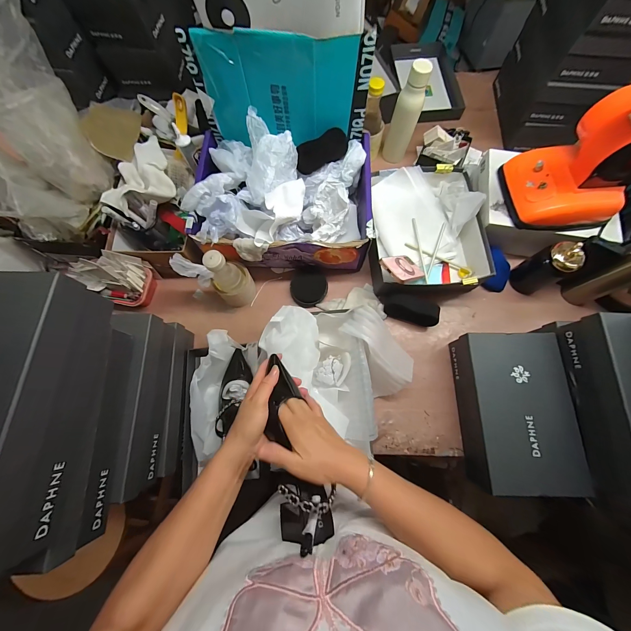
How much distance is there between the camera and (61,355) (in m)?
0.31

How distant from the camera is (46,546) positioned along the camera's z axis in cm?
31.0

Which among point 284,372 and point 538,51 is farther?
point 538,51

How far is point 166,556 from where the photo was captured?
0.991 feet

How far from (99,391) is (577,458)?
2.629 ft

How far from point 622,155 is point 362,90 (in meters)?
0.49

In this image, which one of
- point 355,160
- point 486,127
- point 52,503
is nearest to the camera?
point 52,503

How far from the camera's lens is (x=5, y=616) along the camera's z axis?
1119 mm

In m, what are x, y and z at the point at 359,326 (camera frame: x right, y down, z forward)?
(0.091, 0.022, 0.566)

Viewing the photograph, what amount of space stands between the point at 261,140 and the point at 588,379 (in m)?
0.80

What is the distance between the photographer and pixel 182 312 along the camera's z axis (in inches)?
27.54

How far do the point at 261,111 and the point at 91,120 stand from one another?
43.3 centimetres

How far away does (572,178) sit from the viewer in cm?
56.4

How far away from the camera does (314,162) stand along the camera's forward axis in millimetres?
634

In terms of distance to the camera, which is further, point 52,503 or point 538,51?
point 538,51

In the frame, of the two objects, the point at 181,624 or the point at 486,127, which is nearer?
the point at 181,624

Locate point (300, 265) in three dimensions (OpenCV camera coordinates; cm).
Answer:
(-3.8, -12.6, 68.9)

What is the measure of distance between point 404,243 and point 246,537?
0.69 meters

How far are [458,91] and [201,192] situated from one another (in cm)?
86.5

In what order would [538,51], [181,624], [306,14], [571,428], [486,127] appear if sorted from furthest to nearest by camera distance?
[486,127] → [538,51] → [571,428] → [306,14] → [181,624]

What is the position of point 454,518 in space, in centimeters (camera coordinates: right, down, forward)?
(16.1, 23.5, 31.9)

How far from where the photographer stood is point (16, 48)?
516mm

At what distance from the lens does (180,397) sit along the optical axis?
0.58 meters
